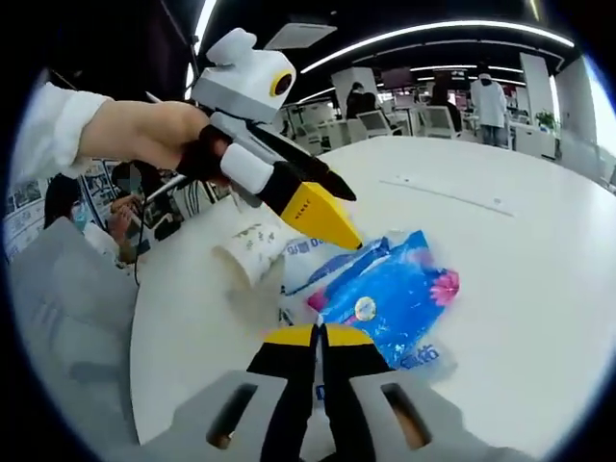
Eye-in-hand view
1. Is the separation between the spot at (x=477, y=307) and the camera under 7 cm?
no
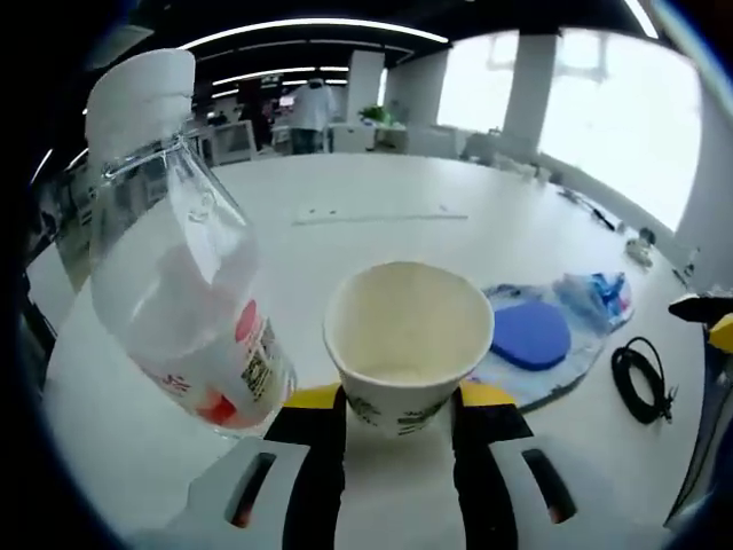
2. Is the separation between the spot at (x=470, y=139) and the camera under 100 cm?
no
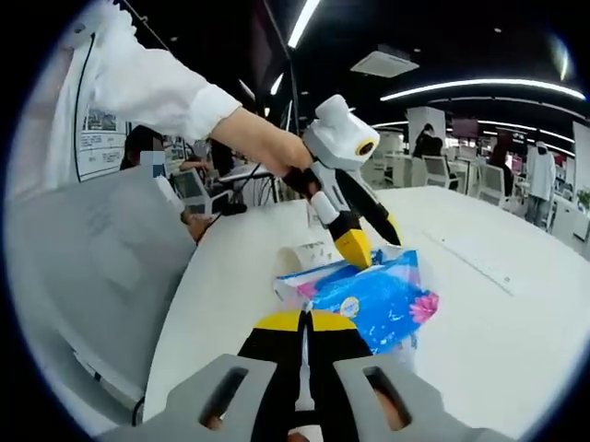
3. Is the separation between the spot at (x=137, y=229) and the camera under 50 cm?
yes
